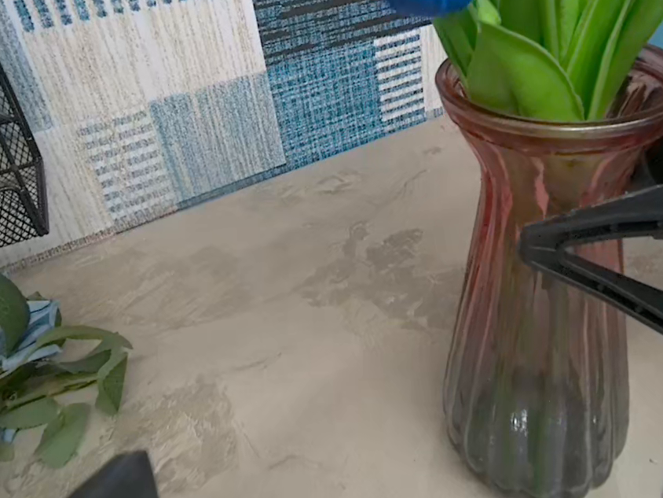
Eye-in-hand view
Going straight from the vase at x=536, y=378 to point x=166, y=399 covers 0.26 m.
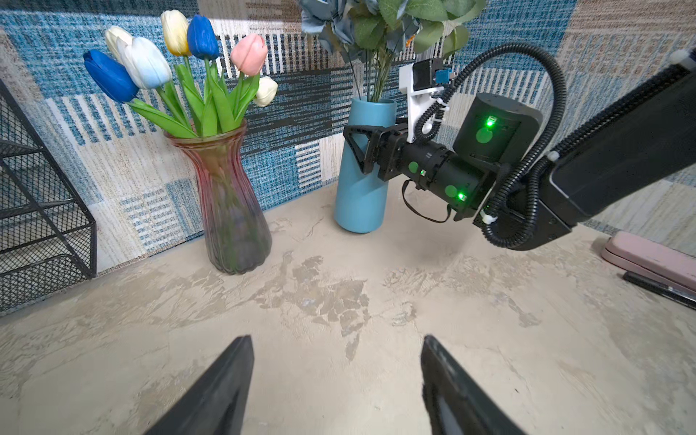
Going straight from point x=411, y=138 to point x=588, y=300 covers 0.35 m.
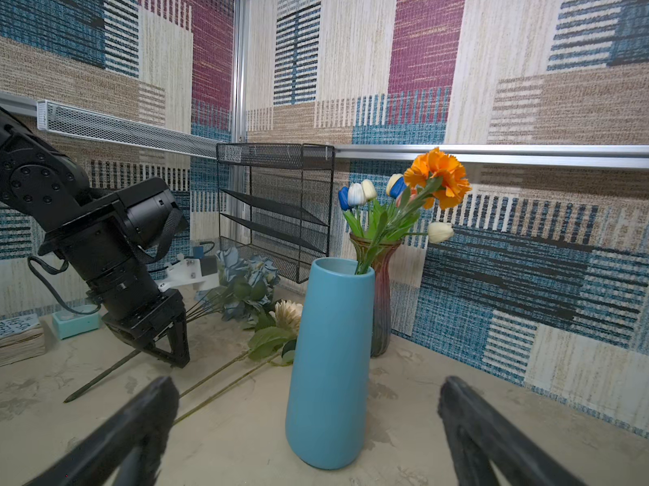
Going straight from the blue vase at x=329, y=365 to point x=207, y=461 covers 0.18 m.
